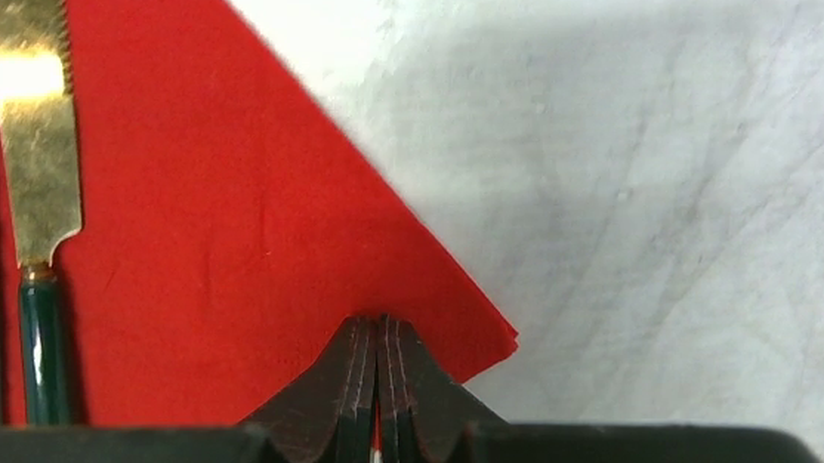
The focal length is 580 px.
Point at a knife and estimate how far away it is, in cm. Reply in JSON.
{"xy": [31, 71], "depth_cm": 13.4}
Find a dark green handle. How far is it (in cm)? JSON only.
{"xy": [42, 298], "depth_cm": 14.4}
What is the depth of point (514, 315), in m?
0.15
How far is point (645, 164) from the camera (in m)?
0.14
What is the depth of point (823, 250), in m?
0.14
